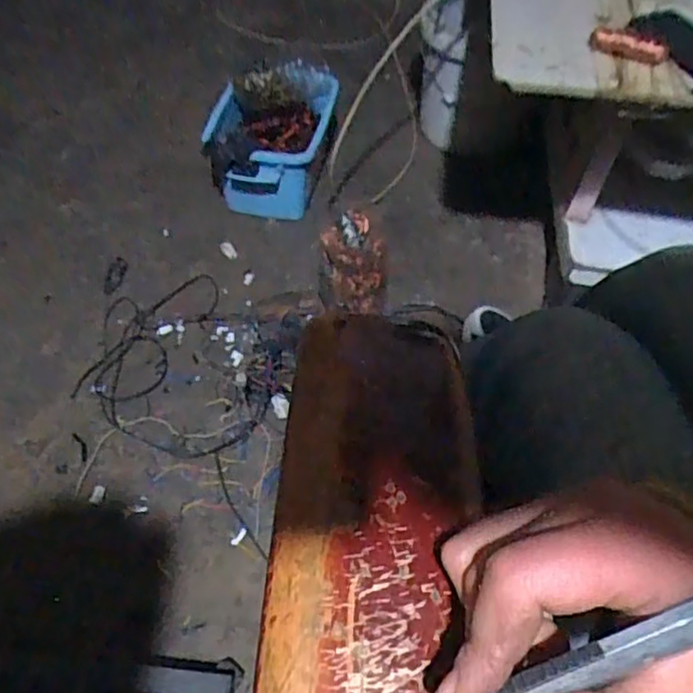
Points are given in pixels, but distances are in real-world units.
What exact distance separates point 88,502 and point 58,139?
0.563 metres

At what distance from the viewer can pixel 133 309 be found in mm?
948

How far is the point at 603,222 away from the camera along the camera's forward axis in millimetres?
1073

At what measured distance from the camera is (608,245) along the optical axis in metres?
1.055

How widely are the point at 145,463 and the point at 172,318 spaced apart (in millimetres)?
227

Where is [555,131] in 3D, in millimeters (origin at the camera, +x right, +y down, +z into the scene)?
(498, -512, 1546)

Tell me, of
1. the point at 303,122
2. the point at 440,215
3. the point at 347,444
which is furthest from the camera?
the point at 440,215

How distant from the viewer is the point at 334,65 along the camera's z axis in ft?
4.537

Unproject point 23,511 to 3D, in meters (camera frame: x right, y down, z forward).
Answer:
(-0.390, 0.200, 0.782)

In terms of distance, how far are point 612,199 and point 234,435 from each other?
73.2 cm

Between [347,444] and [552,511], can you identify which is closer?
[552,511]

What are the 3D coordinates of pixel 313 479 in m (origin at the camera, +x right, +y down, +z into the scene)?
(-0.013, 0.053, 0.256)

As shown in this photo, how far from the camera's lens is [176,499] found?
82.0 cm

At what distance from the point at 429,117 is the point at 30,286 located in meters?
0.773

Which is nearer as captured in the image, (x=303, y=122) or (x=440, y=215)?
(x=303, y=122)

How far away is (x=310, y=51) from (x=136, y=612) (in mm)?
1038

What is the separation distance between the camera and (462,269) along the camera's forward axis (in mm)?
1106

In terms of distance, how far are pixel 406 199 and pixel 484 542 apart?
38.52 inches

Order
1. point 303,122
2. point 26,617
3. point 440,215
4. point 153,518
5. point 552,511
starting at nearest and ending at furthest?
point 552,511 → point 26,617 → point 153,518 → point 303,122 → point 440,215

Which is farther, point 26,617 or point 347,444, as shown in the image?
point 26,617

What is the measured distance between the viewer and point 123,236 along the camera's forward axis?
3.268 feet

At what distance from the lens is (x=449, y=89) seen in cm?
122.6

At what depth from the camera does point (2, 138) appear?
0.966m
